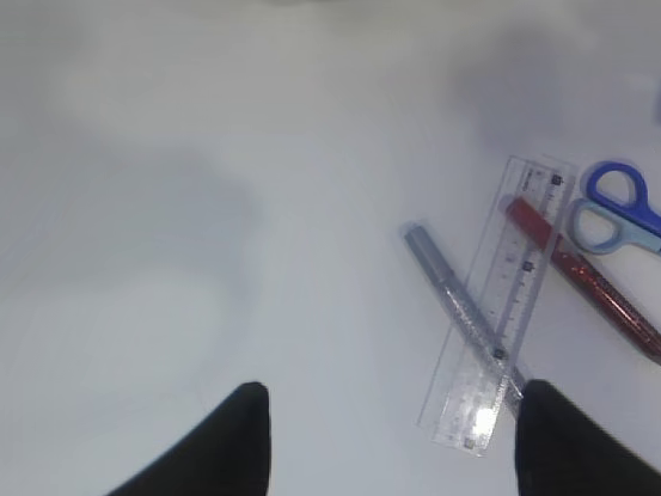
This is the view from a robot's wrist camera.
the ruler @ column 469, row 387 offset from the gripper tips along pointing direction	7.1 inches
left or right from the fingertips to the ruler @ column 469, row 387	right
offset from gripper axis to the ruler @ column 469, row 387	right by 1.7 inches; down by 4.2 inches
